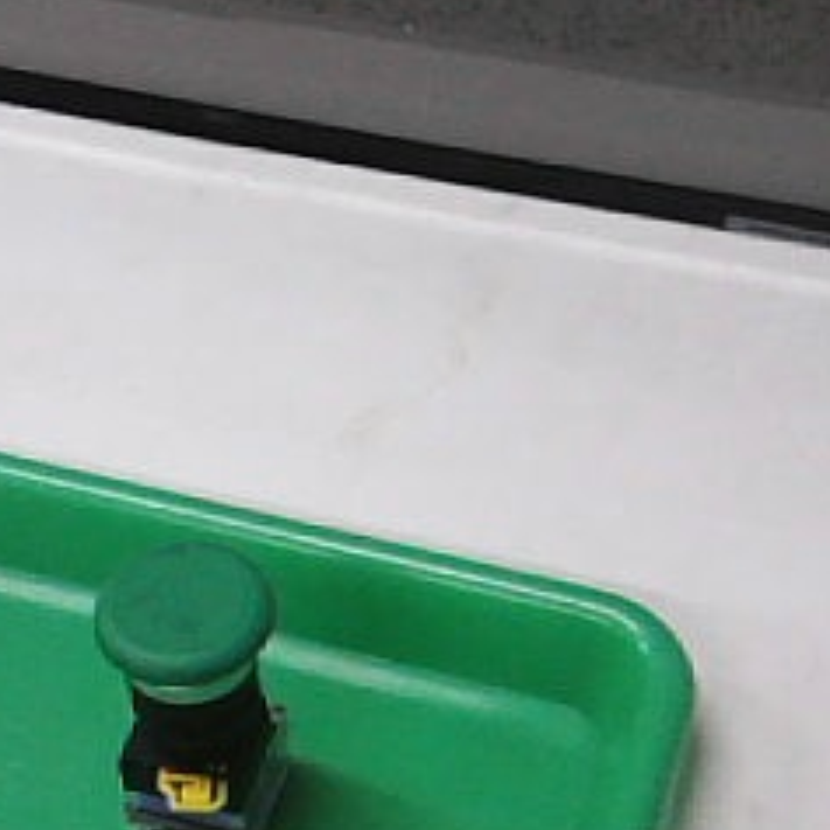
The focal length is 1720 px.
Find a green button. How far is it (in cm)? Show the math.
Pixel: (183, 618)
Endpoints: (127, 677), (244, 561)
Size in pixels = √((244 − 127)² + (677 − 561)²) = 165 px
True size ≈ 3.7 cm
Distance = focal length × true size ÷ size in pixels = 1720 × 3.7 ÷ 165 = 38.6 cm
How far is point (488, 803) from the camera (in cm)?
41.9
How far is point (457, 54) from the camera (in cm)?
56.0
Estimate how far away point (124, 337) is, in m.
0.543
